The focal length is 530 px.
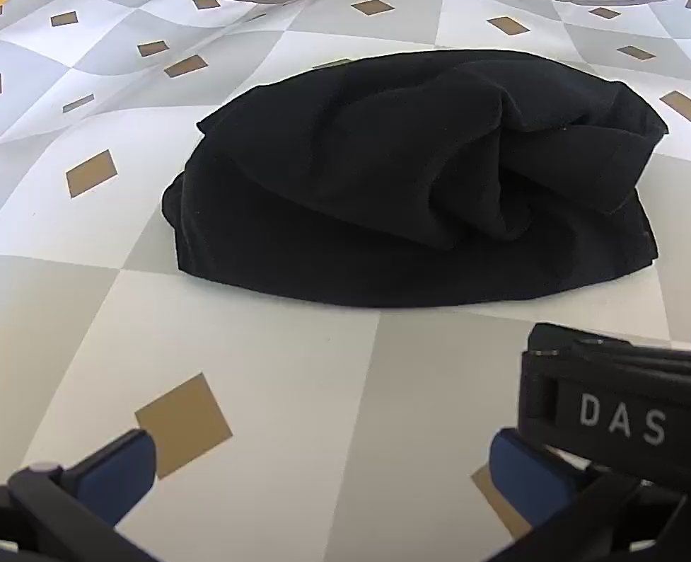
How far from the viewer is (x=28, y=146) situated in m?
0.460

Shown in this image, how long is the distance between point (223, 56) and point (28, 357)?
0.382 m

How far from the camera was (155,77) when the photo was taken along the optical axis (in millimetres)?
507

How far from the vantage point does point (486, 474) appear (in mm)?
225

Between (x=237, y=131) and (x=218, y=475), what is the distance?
161 mm

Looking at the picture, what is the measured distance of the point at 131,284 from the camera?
0.313 m

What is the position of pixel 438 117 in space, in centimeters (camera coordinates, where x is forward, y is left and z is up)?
(20.7, -3.8, 6.7)

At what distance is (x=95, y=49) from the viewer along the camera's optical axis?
66.4 cm

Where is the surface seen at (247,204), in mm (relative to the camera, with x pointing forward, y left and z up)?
(259, 48, 39)

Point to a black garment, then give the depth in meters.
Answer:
(418,179), 0.230 meters

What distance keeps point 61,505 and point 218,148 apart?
19.3 cm

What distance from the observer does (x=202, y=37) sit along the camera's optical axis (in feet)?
2.374

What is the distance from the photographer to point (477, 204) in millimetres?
250

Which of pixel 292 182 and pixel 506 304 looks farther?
pixel 506 304

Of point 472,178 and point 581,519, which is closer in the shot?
point 581,519

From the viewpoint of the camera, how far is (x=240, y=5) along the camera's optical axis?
82.6cm

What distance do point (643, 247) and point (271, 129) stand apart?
0.217m
